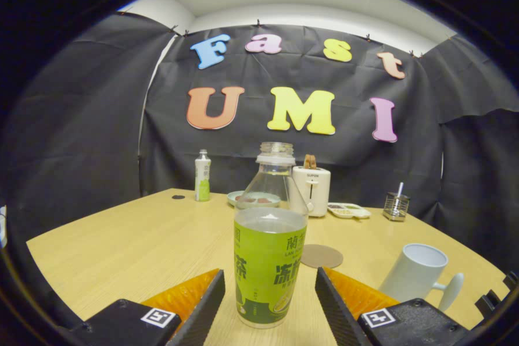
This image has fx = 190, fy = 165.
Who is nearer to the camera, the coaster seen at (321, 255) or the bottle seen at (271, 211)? The bottle.
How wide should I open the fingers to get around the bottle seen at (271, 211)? 5.5 cm.
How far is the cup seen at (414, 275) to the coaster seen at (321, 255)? 21.4 cm.
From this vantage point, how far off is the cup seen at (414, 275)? 14.5 cm.
